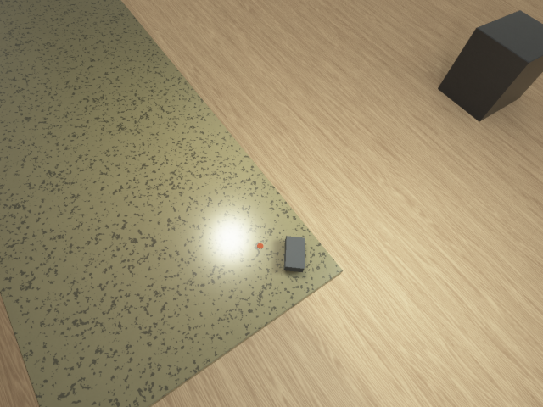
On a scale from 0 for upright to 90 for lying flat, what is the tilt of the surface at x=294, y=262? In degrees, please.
90°
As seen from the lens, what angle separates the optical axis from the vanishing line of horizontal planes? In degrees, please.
56°
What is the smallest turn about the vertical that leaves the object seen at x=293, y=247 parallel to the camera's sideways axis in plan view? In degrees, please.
87°
